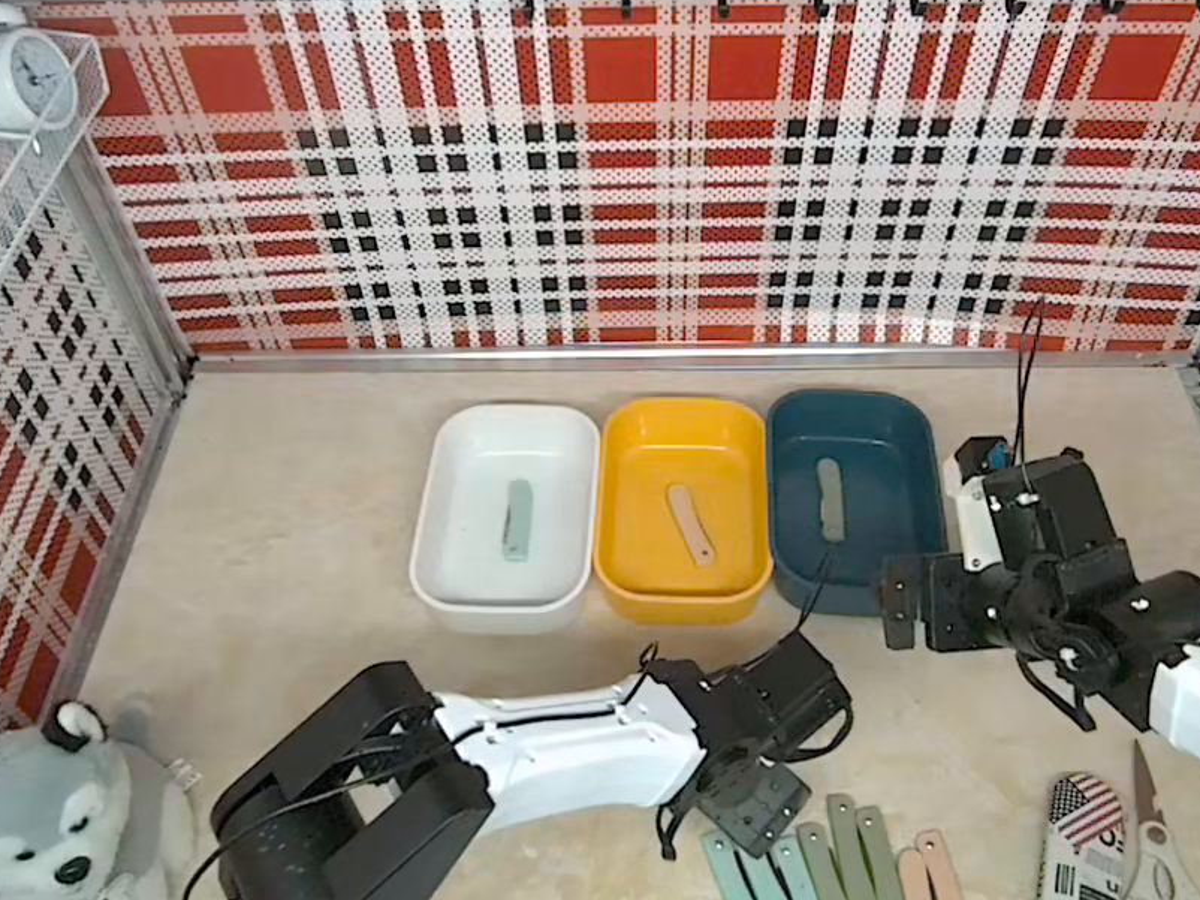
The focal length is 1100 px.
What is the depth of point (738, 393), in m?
1.22
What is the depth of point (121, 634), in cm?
102.3
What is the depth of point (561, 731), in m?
0.57
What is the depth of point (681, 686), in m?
0.68
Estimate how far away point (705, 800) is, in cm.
66.0
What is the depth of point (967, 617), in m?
0.76
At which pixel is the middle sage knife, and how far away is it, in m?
(849, 860), 0.871 m
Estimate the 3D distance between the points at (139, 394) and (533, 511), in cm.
48.5
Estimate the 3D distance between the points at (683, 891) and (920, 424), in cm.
50.9
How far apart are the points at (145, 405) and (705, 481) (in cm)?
64.5
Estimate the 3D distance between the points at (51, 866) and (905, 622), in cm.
59.4
